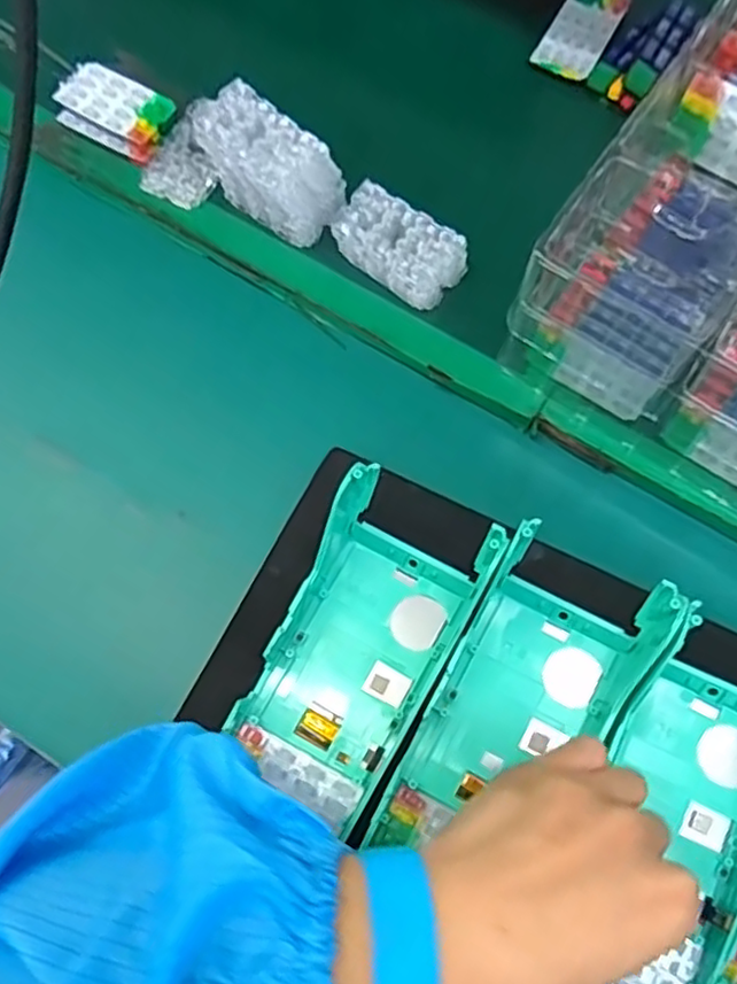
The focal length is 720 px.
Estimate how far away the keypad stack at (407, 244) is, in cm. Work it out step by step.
Opposite edges: (341, 208), (457, 285)
Physical span: about 7.6 cm
Span in the image = sqrt((457 - 341)^2 + (285 - 208)^2) = 139 px
Depth = focal length * physical span / span in the image = 720 * 7.6 / 139 = 39.4 cm
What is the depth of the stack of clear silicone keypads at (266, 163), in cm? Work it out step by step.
Opposite edges: (192, 107), (335, 217)
Physical span: about 9.8 cm
Span in the image = sqrt((335 - 192)^2 + (217 - 107)^2) = 180 px
Depth = focal length * physical span / span in the image = 720 * 9.8 / 180 = 39.2 cm
